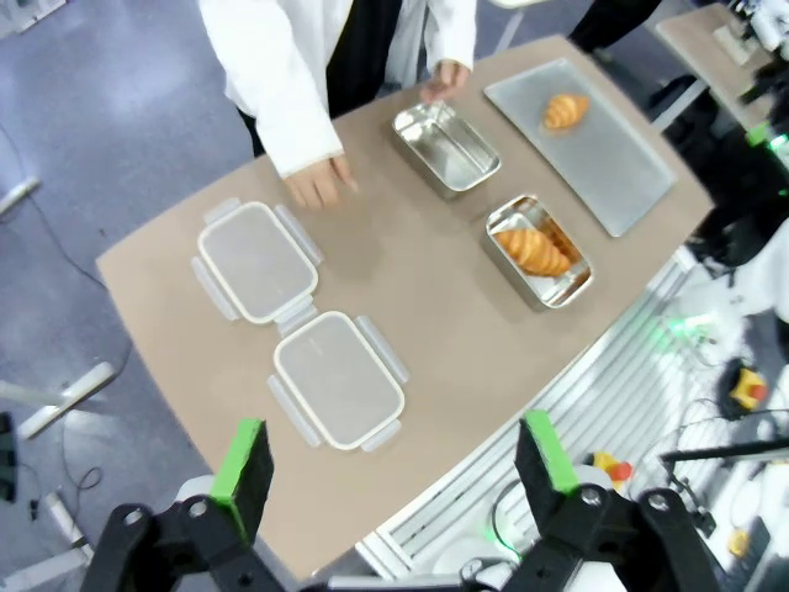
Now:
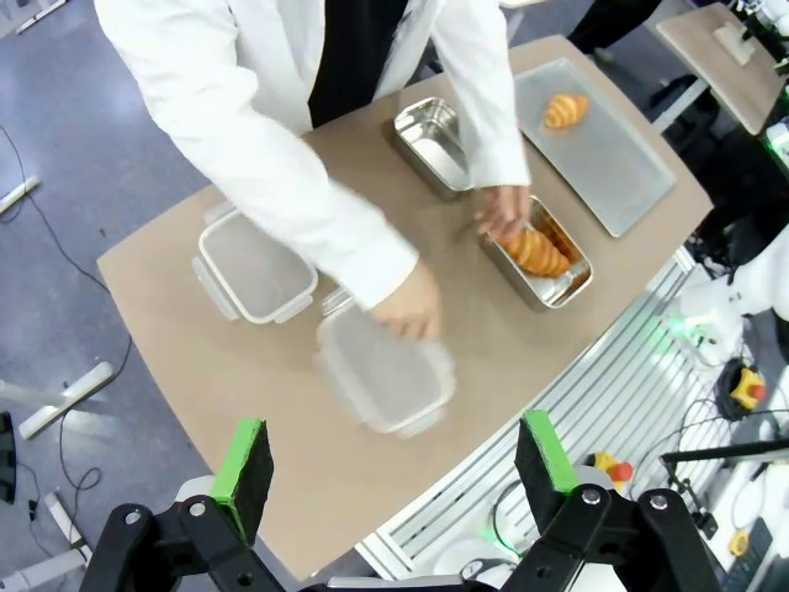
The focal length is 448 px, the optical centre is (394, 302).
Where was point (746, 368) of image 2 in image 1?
[745, 368]
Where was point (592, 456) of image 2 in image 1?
[591, 456]
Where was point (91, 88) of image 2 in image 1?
[91, 88]
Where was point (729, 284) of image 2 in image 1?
[729, 284]
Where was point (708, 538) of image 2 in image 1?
[706, 537]
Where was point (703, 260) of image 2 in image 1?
[703, 260]
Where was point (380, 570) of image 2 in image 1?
[380, 569]
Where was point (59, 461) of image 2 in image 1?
[60, 461]
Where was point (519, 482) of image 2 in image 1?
[519, 481]
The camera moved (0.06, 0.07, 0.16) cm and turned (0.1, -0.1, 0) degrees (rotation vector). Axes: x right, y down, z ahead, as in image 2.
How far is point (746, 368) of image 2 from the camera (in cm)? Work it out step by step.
In image 1: (745, 368)
Lens distortion: too large to triangulate
Estimated depth ~ 88.4 cm
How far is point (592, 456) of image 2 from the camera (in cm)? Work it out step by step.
In image 1: (591, 456)
Lens distortion: too large to triangulate
Estimated depth ~ 80.6 cm
